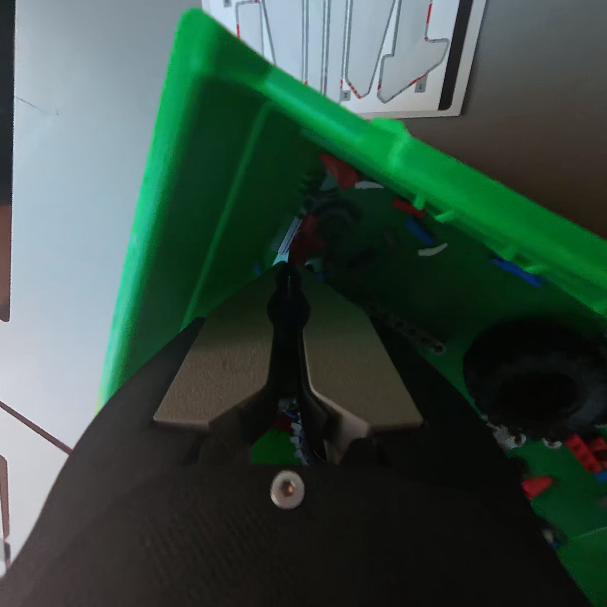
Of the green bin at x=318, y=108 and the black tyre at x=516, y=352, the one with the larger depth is the black tyre.
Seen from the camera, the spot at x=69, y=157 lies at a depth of sixteen centimetres.
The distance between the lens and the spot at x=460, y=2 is ten centimetres.
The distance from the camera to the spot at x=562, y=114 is eleven centimetres.
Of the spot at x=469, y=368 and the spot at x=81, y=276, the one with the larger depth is the spot at x=81, y=276.
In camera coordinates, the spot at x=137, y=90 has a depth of fourteen centimetres.
